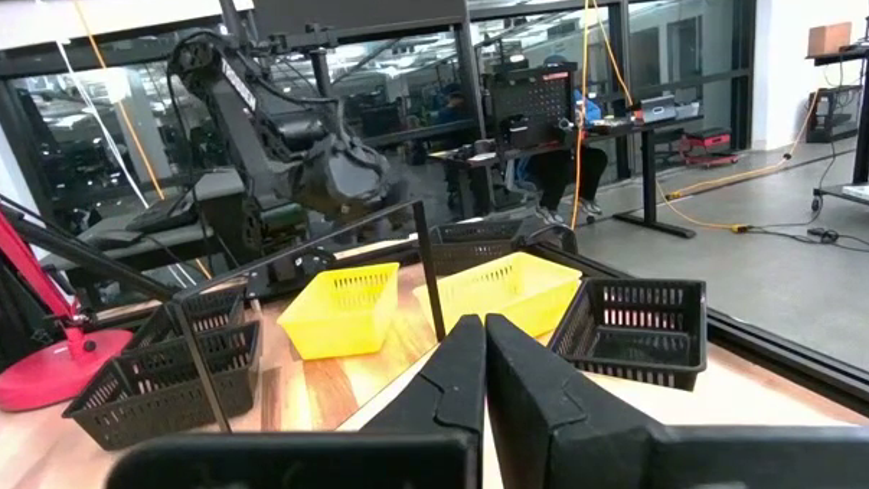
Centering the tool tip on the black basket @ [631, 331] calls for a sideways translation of 0.182 m to the right.
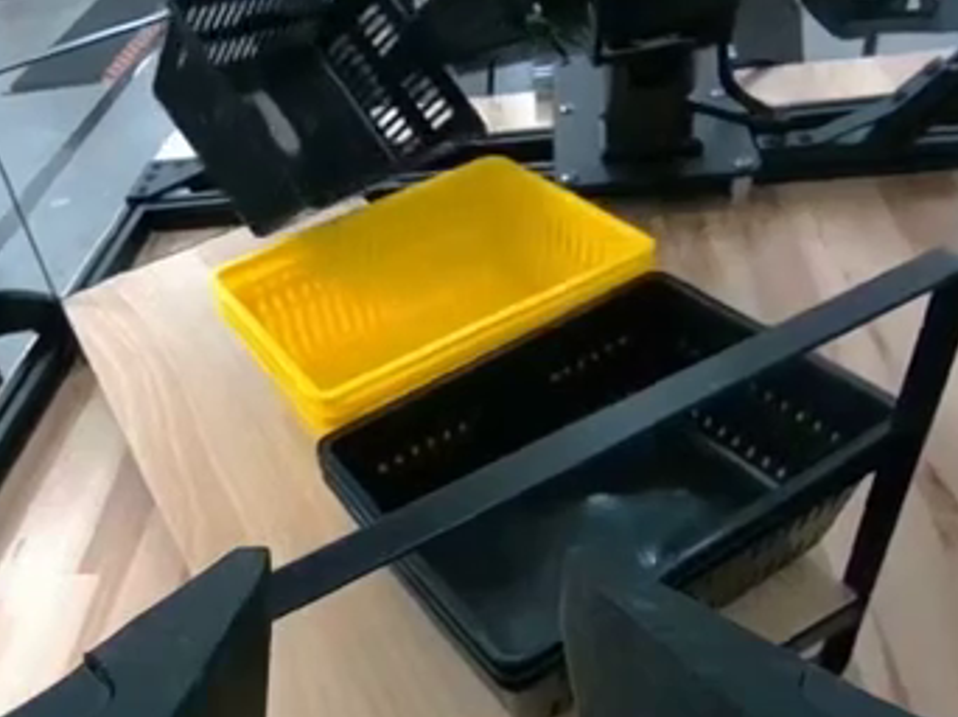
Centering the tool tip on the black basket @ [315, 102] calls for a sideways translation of 0.027 m to the left.
